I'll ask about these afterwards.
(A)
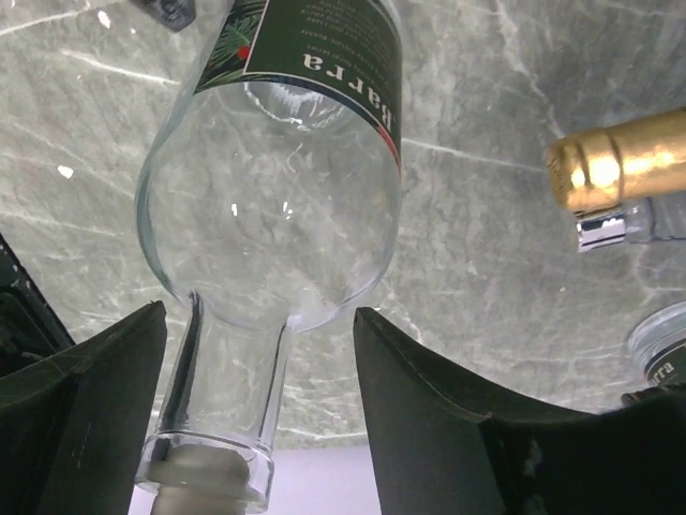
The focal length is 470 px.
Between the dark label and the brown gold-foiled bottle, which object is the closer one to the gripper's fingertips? the dark label
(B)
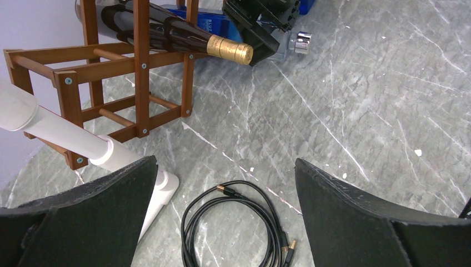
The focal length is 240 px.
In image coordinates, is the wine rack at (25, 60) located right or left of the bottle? left
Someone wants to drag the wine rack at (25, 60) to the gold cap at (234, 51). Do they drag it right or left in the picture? right
